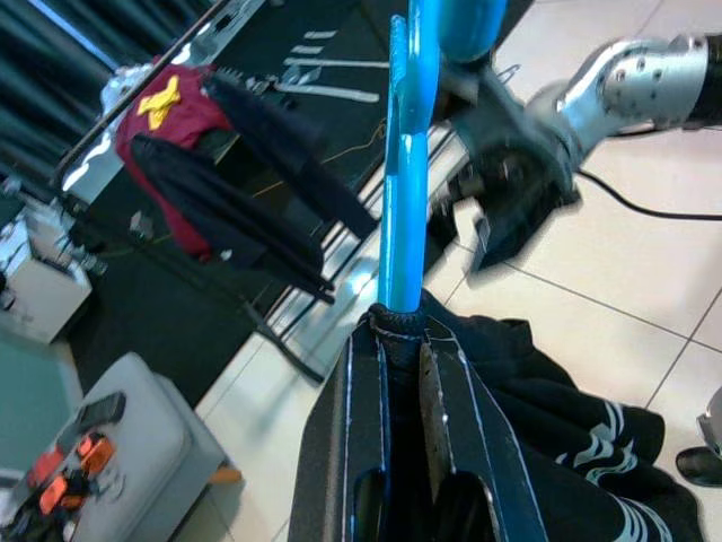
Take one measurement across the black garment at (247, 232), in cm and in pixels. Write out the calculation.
Physical span: about 59.8 cm
Opposite edges: (132, 143), (323, 291)
Span in pixels = sqrt((323 - 132)^2 + (291 - 143)^2) = 242 px
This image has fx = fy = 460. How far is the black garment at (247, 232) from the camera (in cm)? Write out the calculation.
Distance = focal length * physical span / span in pixels = 460 * 59.8 / 242 = 113.7 cm
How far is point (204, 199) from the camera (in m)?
1.043
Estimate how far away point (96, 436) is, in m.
1.164
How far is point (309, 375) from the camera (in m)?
1.329
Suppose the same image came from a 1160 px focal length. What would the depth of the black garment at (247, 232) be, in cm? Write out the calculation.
Distance = focal length * physical span / span in pixels = 1160 * 59.8 / 242 = 286.6 cm
